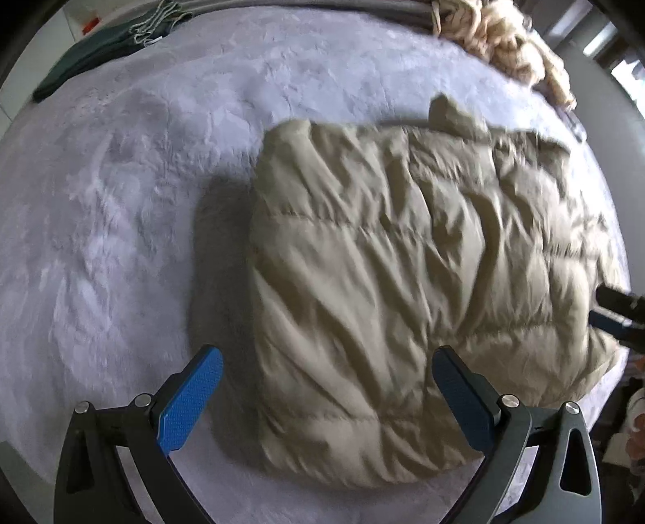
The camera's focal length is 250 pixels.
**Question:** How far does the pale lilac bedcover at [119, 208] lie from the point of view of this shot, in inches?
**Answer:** It's about 7.7 in away.

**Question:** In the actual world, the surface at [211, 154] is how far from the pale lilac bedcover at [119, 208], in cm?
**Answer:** About 11.4 cm apart.

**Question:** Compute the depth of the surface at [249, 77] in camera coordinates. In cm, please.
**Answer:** 24.6 cm, roughly.

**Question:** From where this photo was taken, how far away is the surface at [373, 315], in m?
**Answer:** Depth: 0.127 m.

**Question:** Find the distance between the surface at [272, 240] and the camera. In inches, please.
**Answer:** 5.1 in, roughly.

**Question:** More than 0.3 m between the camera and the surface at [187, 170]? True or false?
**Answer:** False.

